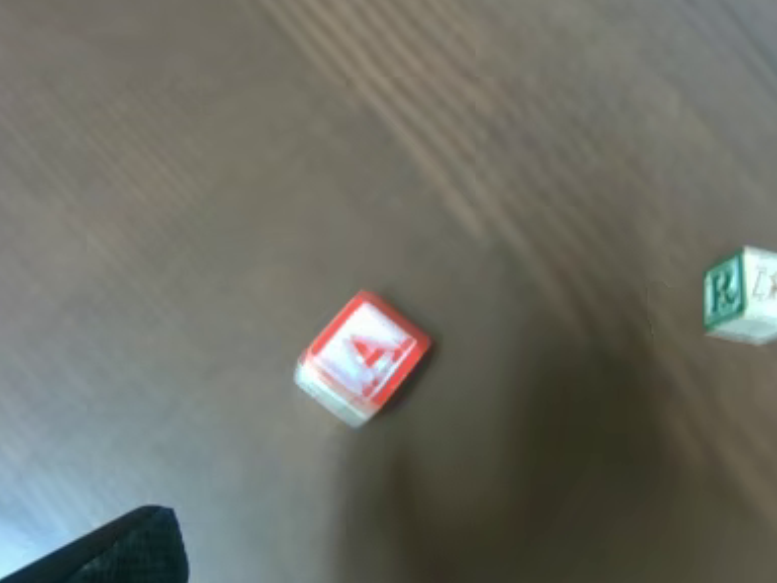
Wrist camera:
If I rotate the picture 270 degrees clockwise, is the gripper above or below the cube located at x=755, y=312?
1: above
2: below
2

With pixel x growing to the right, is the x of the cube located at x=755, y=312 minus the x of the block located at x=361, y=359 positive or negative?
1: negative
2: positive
2

